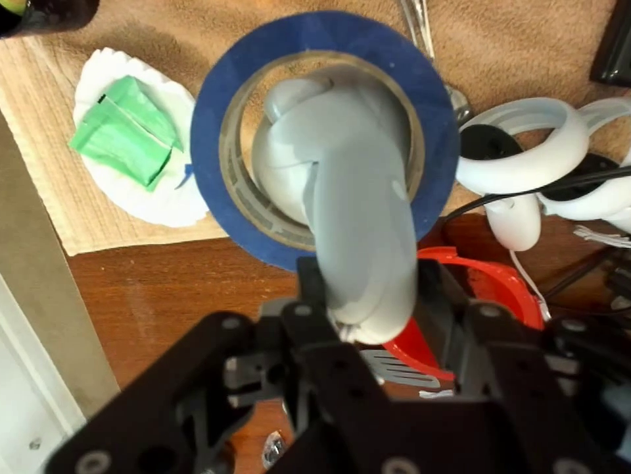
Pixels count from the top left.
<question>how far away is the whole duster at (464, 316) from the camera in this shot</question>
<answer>I don't see any whole duster in this image.</answer>
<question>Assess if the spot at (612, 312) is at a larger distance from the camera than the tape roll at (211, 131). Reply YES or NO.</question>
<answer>YES</answer>
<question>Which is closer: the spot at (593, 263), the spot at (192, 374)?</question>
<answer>The spot at (192, 374), I think.</answer>
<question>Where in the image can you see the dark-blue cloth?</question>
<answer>I can't find the dark-blue cloth in this picture.</answer>
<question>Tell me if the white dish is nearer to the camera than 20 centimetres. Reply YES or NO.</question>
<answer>NO</answer>
